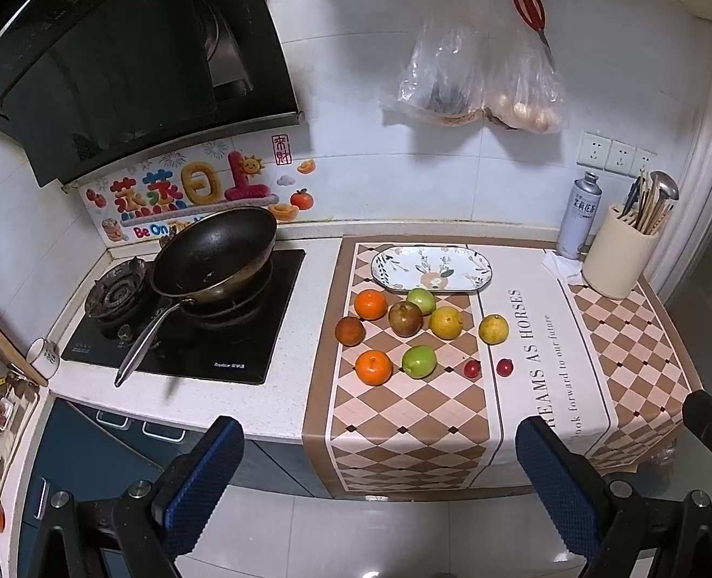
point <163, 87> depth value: 426 millimetres.
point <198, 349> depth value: 642 millimetres.
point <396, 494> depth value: 669 millimetres.
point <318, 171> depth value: 777 millimetres.
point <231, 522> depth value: 998 millimetres.
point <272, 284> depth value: 770 millimetres.
